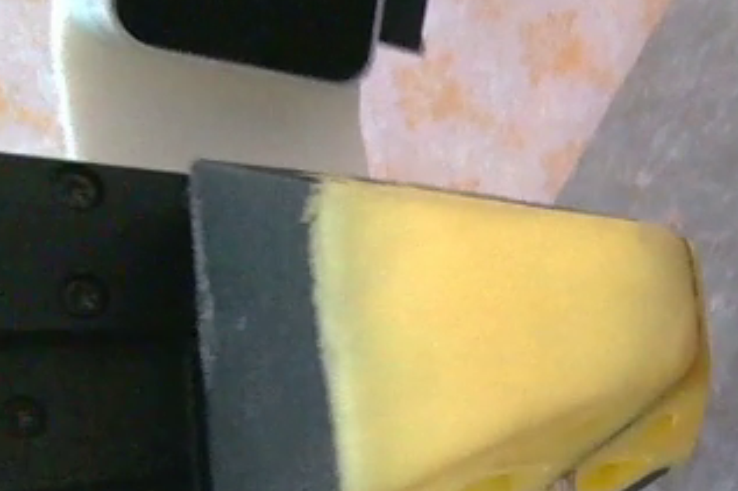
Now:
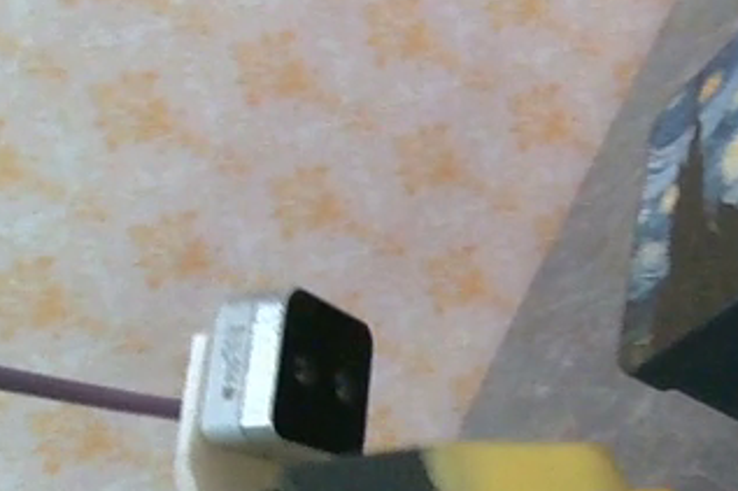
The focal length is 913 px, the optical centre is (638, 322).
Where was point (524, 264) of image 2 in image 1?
[627, 36]
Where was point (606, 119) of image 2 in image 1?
out of view
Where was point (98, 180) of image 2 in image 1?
out of view
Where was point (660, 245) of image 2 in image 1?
out of view
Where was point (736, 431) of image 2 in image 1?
out of view
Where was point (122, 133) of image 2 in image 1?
out of view
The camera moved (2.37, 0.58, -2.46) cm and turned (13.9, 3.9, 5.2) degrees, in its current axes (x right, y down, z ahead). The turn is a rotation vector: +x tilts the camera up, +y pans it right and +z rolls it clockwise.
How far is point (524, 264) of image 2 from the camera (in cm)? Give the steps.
In image 1: (627, 36)
Lens distortion: small
Corrected for the turn = (627, 36) rotated by (-13.9, -3.9, -5.2) degrees = (551, 270)
Shift in x = 551 - 524 = 27 px
Pixels from centre = 551 - 638 = -87 px
Depth = (focal length * move right - pixels from centre * move ahead) / shift = (913 * 2.37 - (-87) * (-2.46)) / 27 = (2163.81 - 214.02) / 27 = 1949.79 / 27 = 72.2 cm
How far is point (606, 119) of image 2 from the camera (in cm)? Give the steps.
In image 1: out of view, so can't triangulate
Estimated depth ~ 74.1 cm
